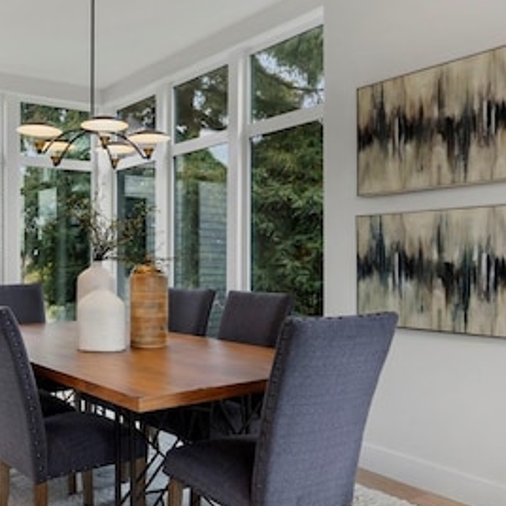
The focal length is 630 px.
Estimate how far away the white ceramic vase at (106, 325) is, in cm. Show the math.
Opposite edges: (102, 289), (102, 353)
Physical span ~ 27.0 cm
Span in pixels = 353 - 289 = 64 px
Depth = focal length * physical span / span in pixels = 630 * 27.0 / 64 = 265.8 cm
